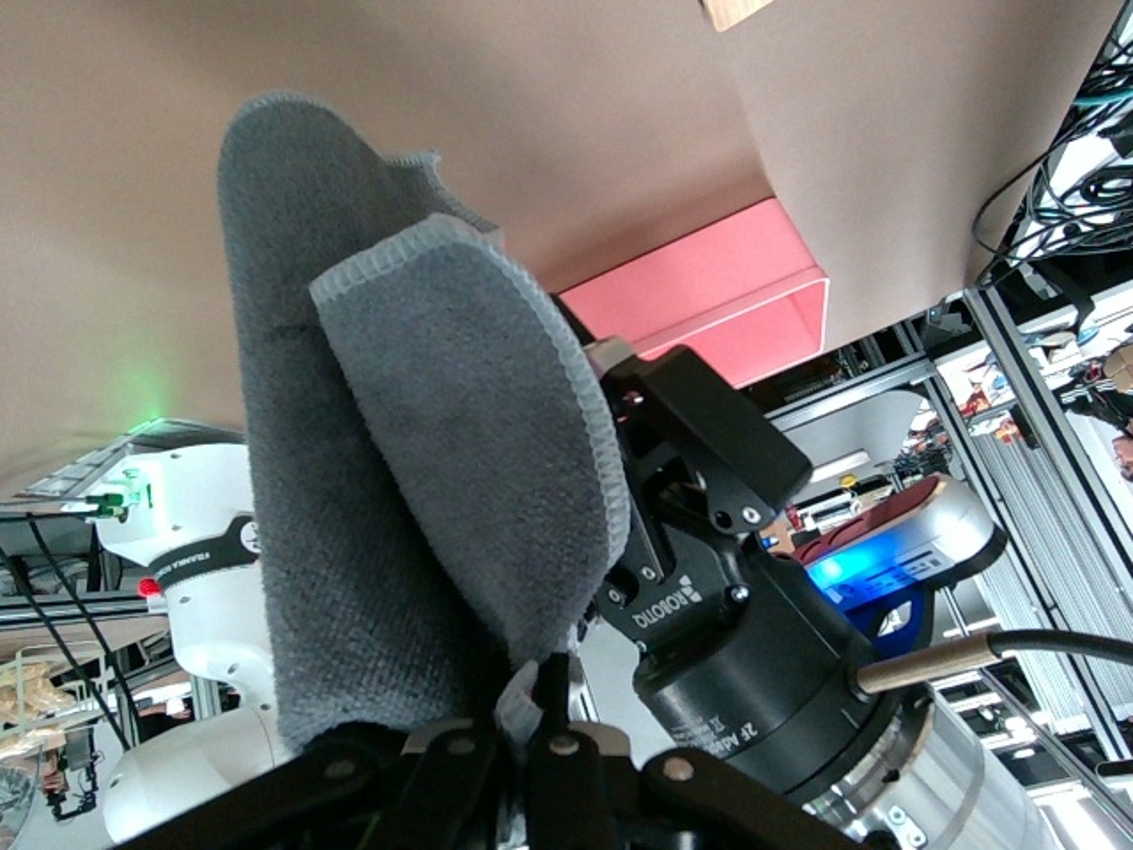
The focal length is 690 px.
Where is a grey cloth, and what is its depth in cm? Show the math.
Position in the image: (478, 394)
Opposite edges: (391, 237), (589, 599)
Size in the image = √((589 − 391)² + (599 − 237)²) = 413 px
Real size ≈ 9.6 cm
Depth = focal length × real size / size in the image = 690 × 9.6 / 413 = 16.0 cm
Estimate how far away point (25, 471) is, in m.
0.73
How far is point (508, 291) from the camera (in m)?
0.16
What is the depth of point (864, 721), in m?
0.24
